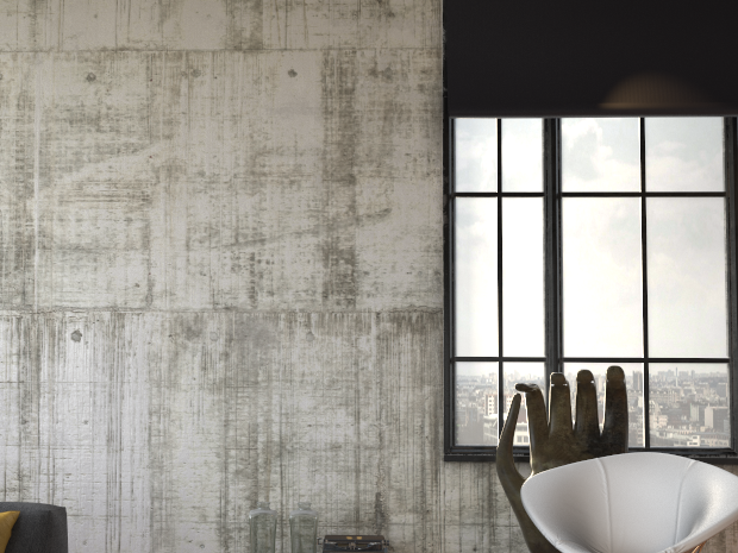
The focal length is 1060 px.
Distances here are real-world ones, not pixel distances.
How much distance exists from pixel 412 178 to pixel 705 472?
8.39 feet

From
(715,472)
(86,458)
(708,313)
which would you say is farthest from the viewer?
(708,313)

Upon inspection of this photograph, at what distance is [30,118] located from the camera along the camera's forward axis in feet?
21.7

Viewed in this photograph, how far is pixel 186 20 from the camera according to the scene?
6.74 metres

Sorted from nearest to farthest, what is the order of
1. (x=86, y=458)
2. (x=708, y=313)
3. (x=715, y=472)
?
1. (x=715, y=472)
2. (x=86, y=458)
3. (x=708, y=313)

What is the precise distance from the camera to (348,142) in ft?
21.9

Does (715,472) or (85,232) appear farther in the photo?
(85,232)

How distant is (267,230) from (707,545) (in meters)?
3.27

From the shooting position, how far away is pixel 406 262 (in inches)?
259

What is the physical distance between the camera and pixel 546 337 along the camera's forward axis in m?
6.66

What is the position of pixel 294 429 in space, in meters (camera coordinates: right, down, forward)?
(-0.45, 0.94, 6.42)

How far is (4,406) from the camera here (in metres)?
6.35

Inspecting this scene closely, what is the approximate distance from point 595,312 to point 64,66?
368cm

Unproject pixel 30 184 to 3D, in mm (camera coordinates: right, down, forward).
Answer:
(-2133, -582, 6551)

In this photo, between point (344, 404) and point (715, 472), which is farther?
point (344, 404)

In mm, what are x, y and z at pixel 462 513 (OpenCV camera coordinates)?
(567, 1436, 6390)

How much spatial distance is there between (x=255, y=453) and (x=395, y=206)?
176cm

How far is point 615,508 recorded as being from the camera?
5.29 metres

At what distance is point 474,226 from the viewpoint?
675 cm

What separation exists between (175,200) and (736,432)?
3732 mm

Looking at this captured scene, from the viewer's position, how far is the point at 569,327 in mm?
6684

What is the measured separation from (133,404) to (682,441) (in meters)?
3.38

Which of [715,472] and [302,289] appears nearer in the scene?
[715,472]
